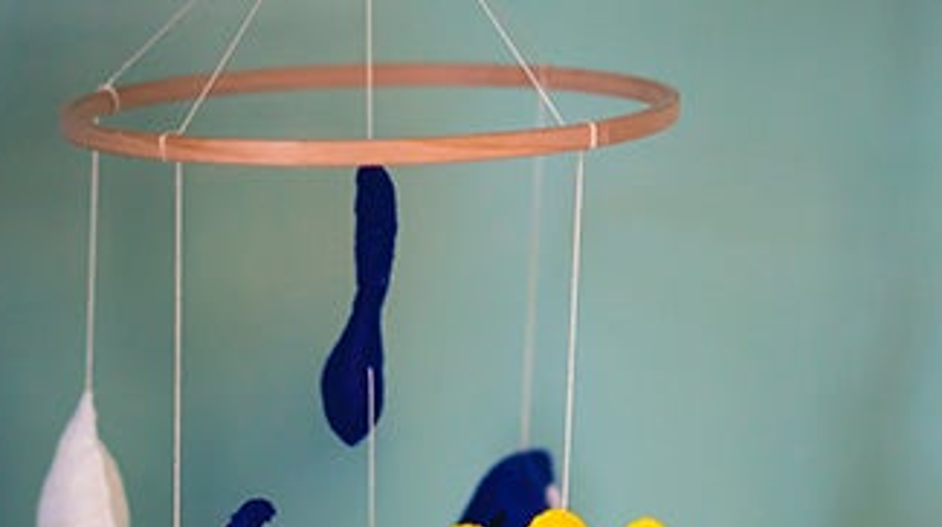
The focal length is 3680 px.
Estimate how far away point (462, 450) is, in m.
1.878
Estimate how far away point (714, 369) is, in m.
1.913
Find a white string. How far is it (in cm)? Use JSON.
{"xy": [178, 412], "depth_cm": 151.9}
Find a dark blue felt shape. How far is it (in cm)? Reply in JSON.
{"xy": [363, 319], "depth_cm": 149.1}
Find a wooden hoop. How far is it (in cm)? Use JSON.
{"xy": [369, 149], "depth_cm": 139.6}
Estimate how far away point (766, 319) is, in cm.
191.6
